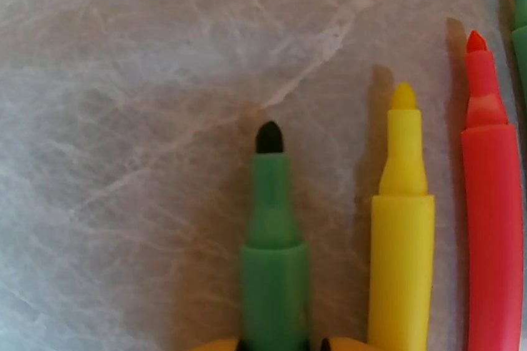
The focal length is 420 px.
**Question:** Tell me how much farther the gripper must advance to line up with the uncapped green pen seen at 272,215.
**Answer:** Roughly 12 mm

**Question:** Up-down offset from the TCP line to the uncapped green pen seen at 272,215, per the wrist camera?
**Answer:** Up 30 mm

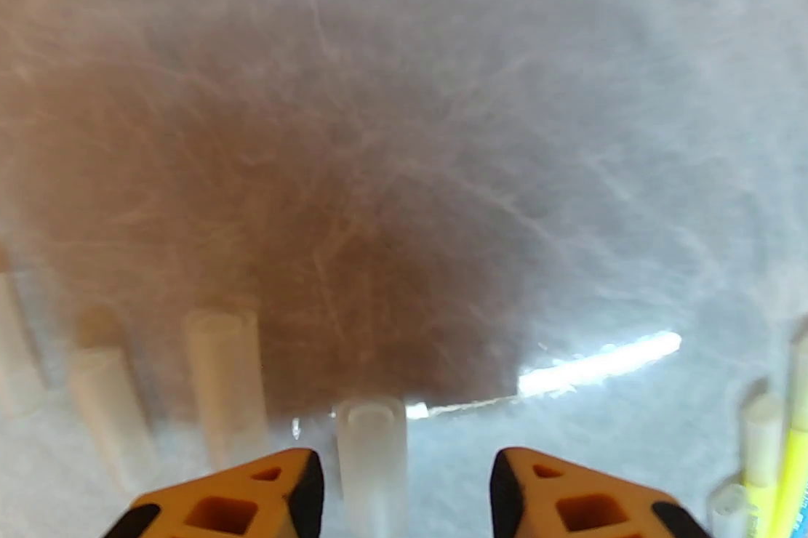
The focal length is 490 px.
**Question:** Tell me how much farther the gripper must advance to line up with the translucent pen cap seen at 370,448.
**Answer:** Roughly 10 mm

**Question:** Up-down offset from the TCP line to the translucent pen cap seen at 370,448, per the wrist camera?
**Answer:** Down 14 mm

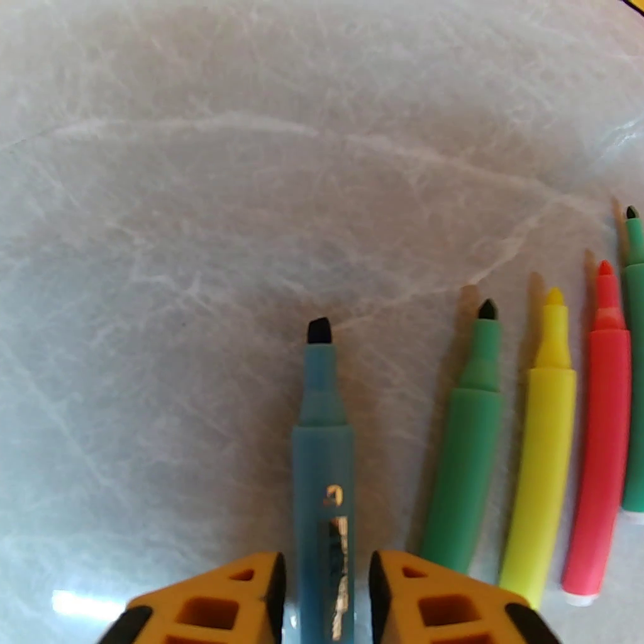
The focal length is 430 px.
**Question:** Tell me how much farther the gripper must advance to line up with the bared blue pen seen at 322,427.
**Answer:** Roughly 20 mm

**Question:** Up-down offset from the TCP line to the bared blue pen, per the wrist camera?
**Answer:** Up 24 mm

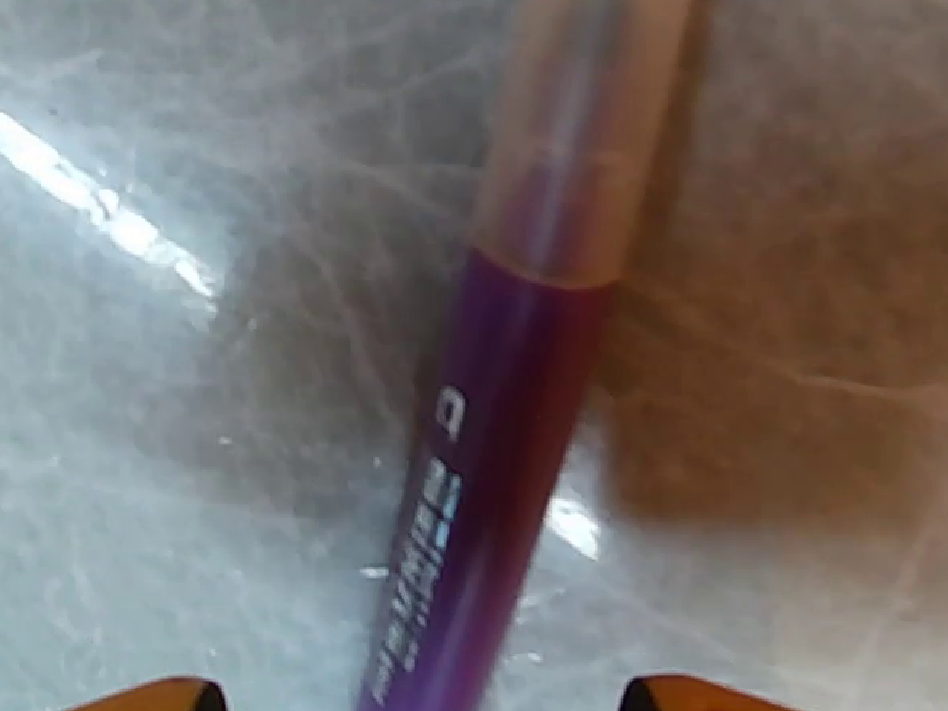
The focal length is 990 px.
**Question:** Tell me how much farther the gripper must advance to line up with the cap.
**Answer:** Roughly 27 mm

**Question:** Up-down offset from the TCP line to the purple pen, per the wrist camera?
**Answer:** Up 25 mm

